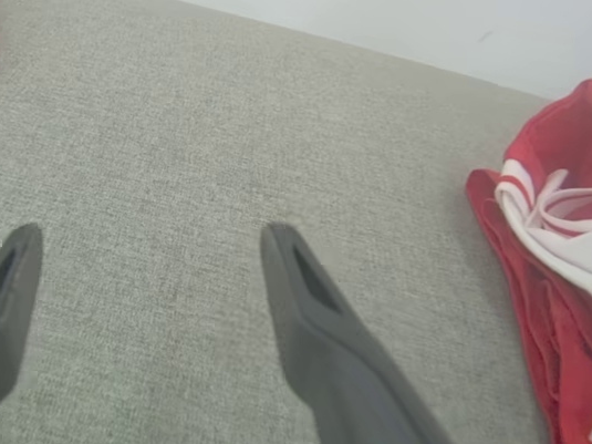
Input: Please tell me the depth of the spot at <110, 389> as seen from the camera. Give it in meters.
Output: 0.16
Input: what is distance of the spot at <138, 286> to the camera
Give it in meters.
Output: 0.19
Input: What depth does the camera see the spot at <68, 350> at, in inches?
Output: 6
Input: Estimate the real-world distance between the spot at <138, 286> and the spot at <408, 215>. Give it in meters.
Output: 0.14
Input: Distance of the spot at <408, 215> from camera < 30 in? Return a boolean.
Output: true
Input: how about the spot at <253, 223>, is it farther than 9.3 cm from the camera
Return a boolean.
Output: true
